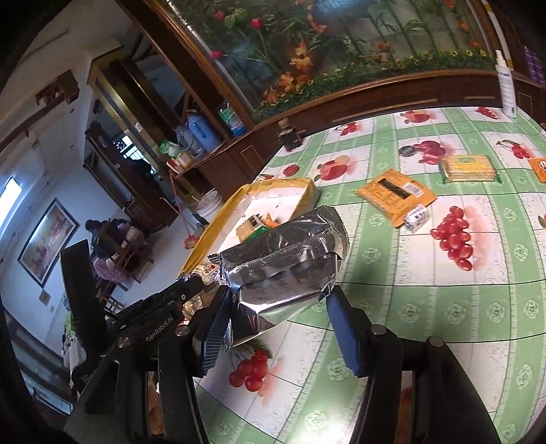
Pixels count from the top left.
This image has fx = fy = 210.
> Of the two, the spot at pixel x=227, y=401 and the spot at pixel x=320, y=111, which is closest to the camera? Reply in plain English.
The spot at pixel x=227, y=401, by the look of it.
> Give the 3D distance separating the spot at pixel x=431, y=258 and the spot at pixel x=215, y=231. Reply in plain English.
It comes to 38.0 cm.
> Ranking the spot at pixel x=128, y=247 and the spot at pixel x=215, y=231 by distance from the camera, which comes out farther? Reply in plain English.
That's the spot at pixel x=128, y=247.
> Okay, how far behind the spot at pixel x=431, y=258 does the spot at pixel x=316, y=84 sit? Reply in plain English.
The spot at pixel x=316, y=84 is farther by 83.4 cm.
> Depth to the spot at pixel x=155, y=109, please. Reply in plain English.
165.4 cm or so.
